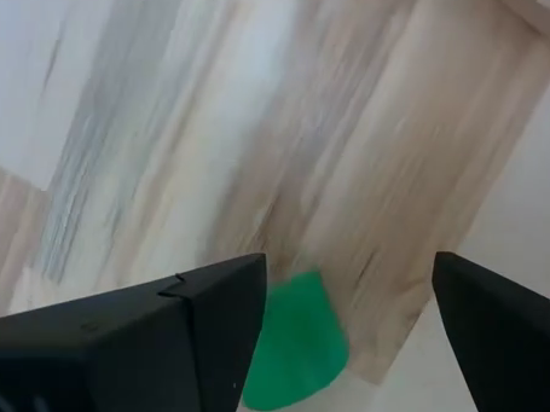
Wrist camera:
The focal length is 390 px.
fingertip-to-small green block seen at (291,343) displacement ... left: 0.017m; down: 0.024m; back: 0.001m
